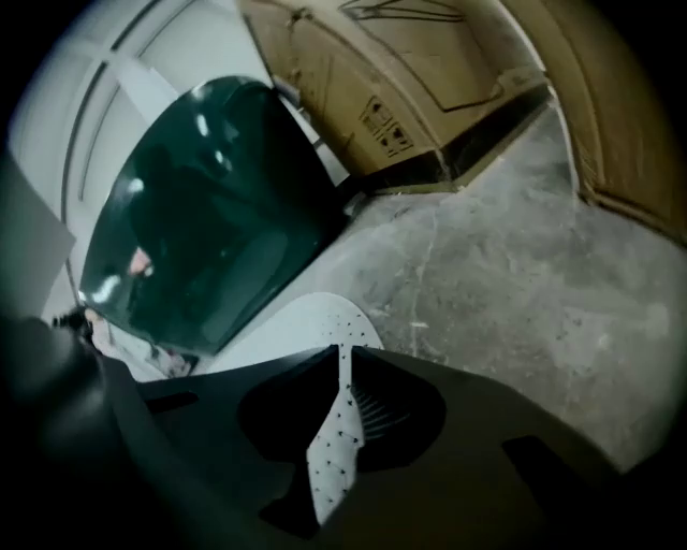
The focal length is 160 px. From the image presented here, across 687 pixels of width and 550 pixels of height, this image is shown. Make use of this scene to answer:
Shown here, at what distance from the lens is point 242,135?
254 mm

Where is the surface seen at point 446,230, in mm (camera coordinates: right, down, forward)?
(120, -47, 171)

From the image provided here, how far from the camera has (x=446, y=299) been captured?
0.386ft

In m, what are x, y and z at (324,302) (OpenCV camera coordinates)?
(-0.030, 0.049, 0.243)

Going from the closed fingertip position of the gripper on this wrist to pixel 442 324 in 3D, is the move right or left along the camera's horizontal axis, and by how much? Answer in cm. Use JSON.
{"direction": "right", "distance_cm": 7.9}

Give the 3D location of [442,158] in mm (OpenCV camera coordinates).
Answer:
(141, -161, 186)

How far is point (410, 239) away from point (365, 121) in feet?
0.814

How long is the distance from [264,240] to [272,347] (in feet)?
0.807

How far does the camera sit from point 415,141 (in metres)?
0.197

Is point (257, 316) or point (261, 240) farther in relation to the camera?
point (257, 316)

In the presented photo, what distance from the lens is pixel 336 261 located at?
33.2cm

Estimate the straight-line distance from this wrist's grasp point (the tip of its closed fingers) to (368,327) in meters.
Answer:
0.055

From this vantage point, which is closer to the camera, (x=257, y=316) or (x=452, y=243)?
(x=452, y=243)

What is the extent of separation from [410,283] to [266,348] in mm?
265

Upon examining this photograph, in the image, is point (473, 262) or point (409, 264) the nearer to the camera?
point (473, 262)

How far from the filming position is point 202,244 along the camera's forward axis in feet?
1.018

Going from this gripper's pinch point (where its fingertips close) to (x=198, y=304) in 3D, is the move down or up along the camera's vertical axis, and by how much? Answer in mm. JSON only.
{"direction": "down", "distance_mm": 44}

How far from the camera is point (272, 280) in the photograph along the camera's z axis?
421 mm

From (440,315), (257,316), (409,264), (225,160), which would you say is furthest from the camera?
(257,316)

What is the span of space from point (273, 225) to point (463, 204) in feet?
1.227

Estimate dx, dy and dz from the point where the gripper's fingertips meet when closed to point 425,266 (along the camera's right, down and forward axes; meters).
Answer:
(0.090, -0.056, 0.051)

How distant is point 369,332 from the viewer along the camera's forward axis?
146 mm

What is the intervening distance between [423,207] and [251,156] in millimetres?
362

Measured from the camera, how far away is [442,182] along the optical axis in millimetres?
218

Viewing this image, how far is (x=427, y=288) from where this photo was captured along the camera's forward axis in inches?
5.42

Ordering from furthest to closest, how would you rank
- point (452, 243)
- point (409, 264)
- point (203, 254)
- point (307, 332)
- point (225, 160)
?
1. point (203, 254)
2. point (225, 160)
3. point (307, 332)
4. point (409, 264)
5. point (452, 243)

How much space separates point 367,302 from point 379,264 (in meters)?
0.061
